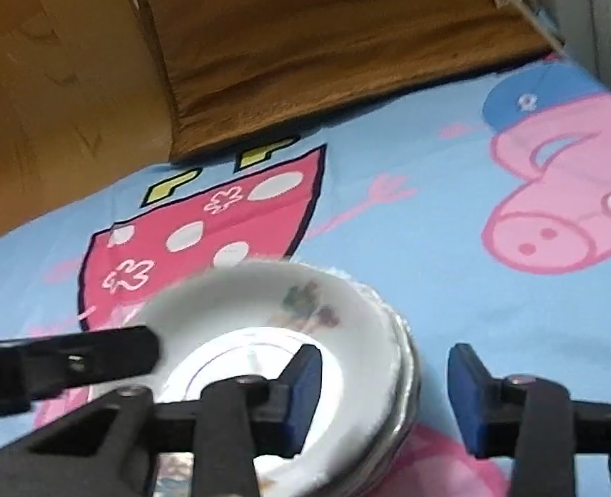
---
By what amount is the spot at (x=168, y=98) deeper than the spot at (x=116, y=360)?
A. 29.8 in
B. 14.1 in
B. 14.1 in

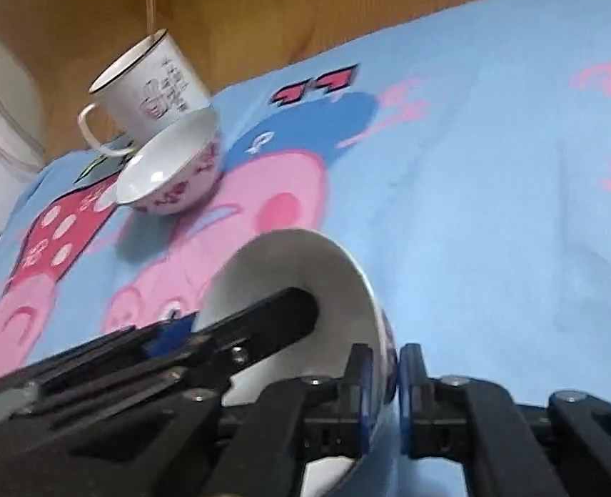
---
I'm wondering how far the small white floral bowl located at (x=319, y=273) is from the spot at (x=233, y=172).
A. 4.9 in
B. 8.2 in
B. 8.2 in

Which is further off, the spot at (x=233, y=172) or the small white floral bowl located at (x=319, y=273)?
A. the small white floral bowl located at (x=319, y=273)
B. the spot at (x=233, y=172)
B. the spot at (x=233, y=172)

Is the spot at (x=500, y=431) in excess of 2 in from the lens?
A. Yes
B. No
A. Yes

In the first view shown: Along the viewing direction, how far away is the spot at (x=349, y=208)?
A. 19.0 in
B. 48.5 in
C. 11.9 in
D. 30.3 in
C. 11.9 in

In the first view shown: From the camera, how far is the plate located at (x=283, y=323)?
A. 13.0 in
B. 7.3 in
B. 7.3 in

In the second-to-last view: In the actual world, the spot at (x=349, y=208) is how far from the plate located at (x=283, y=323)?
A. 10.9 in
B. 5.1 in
B. 5.1 in

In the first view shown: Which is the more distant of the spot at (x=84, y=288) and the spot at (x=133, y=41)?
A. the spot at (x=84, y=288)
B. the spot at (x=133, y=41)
B. the spot at (x=133, y=41)

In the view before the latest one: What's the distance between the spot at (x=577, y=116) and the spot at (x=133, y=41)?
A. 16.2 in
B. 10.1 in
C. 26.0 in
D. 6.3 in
A. 16.2 in

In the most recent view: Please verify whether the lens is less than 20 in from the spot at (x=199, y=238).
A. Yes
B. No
A. Yes

